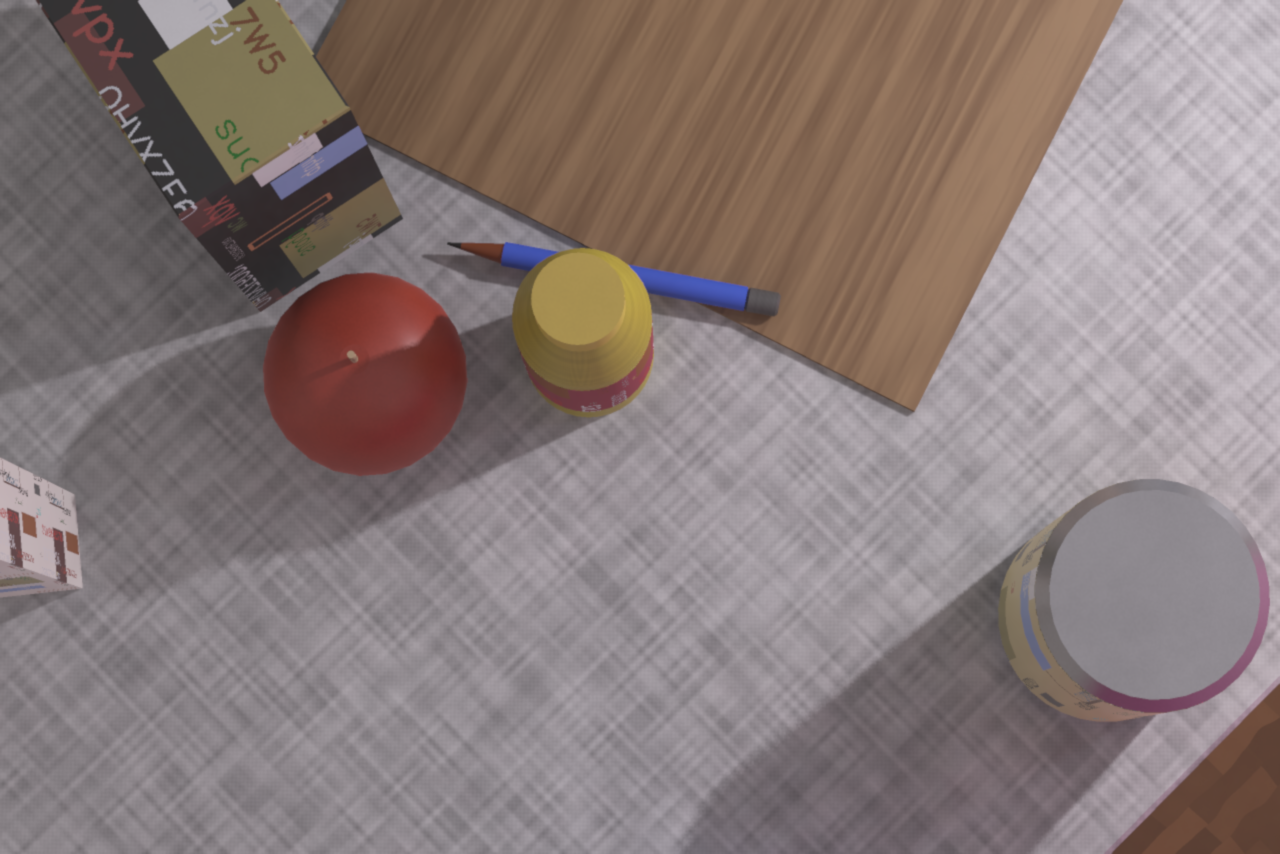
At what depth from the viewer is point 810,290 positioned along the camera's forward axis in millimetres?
983

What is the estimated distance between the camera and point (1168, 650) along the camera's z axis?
0.857 meters

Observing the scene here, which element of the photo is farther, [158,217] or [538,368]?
[158,217]

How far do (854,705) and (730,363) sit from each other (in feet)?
0.426

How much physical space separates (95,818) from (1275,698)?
95.9cm

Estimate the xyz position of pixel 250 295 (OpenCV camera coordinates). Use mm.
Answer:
(-136, -46, 958)

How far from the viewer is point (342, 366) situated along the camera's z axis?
919 mm

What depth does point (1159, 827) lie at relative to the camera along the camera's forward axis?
5.609 feet

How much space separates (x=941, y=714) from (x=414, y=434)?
211 mm

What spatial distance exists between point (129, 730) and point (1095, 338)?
37.1cm

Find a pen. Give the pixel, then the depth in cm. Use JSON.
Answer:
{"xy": [649, 276], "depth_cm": 97.6}

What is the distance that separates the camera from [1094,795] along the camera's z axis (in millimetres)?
961

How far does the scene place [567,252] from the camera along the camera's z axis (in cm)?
90.9

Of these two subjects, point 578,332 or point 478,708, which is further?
point 478,708

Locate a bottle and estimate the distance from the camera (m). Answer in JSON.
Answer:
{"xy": [584, 331], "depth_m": 0.875}

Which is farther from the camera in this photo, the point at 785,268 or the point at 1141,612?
the point at 785,268

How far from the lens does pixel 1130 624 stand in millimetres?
859

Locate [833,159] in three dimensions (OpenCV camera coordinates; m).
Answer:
(0.070, -0.097, 0.989)

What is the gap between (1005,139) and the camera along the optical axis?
3.246ft
